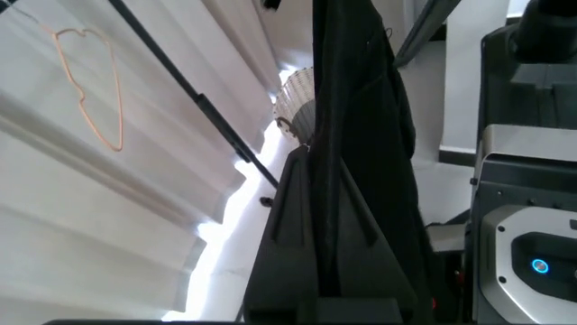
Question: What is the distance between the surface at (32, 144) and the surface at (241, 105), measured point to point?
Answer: approximately 87.3 centimetres

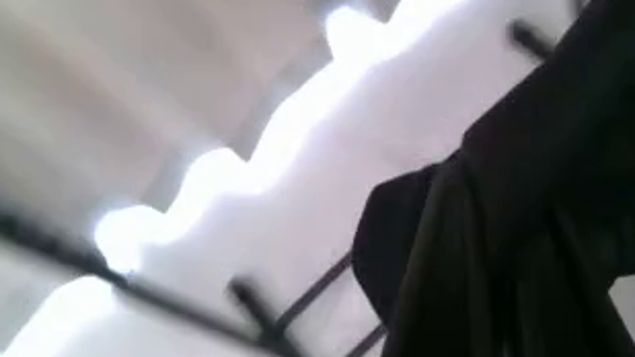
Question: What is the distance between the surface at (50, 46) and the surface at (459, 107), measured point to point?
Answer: approximately 65.2 centimetres

